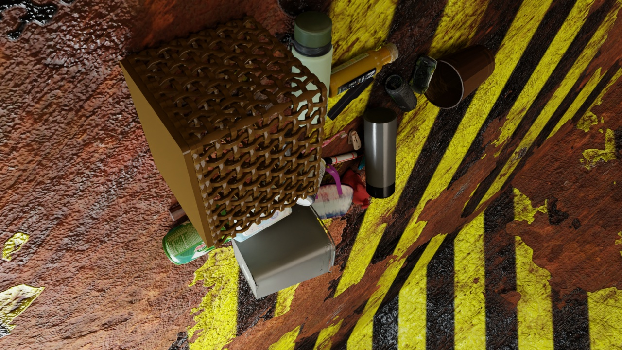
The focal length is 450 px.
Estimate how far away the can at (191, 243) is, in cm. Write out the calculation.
Opposite edges: (162, 240), (214, 248)
True span across the line of sight ≈ 11.6 cm
Span in pixels = √((214 − 162)² + (248 − 240)²) = 53 px
Depth = focal length × true span / span in pixels = 450 × 11.6 / 53 = 98.5 cm
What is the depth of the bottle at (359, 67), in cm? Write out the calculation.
Opposite edges: (329, 85), (397, 49)
True span across the line of sight ≈ 16.5 cm
Span in pixels = √((397 − 329)² + (85 − 49)²) = 77 px
Depth = focal length × true span / span in pixels = 450 × 16.5 / 77 = 96.4 cm
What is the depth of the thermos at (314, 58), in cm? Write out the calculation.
Opposite edges: (305, 11), (327, 95)
True span across the line of sight ≈ 16.4 cm
Span in pixels = √((327 − 305)² + (95 − 11)²) = 87 px
Depth = focal length × true span / span in pixels = 450 × 16.4 / 87 = 84.8 cm
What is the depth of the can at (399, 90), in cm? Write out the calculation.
Opposite edges: (387, 77), (413, 108)
True span across the line of sight ≈ 10.4 cm
Span in pixels = √((413 − 387)² + (108 − 77)²) = 40 px
Depth = focal length × true span / span in pixels = 450 × 10.4 / 40 = 117.0 cm
